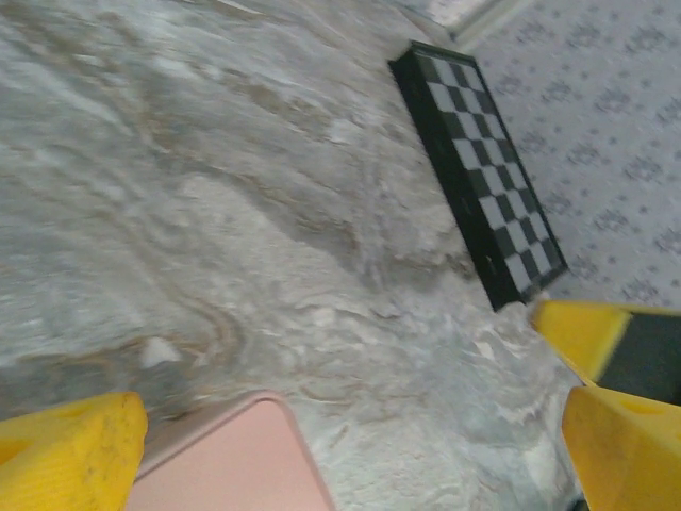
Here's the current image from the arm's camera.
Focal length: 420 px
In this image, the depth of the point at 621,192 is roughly 64.1 cm.
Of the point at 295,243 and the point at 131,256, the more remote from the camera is the point at 295,243.
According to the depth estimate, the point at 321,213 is 38.0 cm from the camera.
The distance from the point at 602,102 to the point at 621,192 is 14.3 cm.
